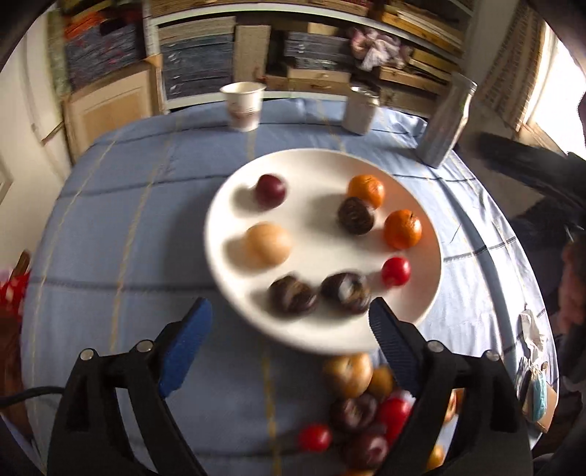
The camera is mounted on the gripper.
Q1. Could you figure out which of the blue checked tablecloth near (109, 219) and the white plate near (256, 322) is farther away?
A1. the blue checked tablecloth

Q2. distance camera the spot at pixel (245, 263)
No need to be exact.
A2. 21 cm

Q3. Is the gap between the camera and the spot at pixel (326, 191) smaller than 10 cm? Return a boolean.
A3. false

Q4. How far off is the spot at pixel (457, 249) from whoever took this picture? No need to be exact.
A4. 26 cm

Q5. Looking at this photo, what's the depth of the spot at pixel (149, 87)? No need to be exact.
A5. 75 cm

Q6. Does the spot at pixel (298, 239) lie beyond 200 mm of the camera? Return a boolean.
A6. true

